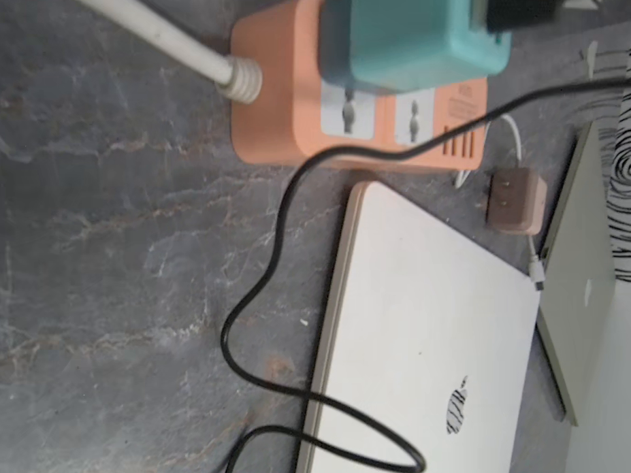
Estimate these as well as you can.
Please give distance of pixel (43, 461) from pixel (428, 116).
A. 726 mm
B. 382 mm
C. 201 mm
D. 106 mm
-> C.
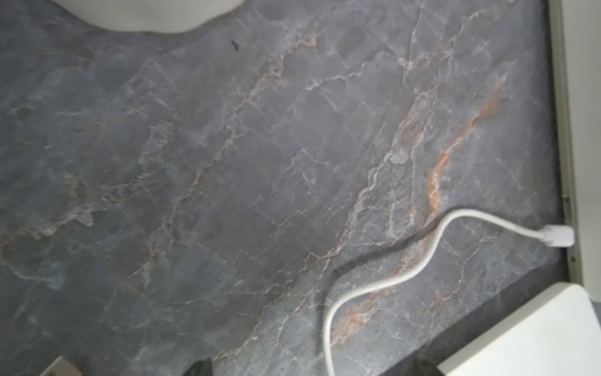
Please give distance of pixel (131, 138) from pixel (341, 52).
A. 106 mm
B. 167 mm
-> A.
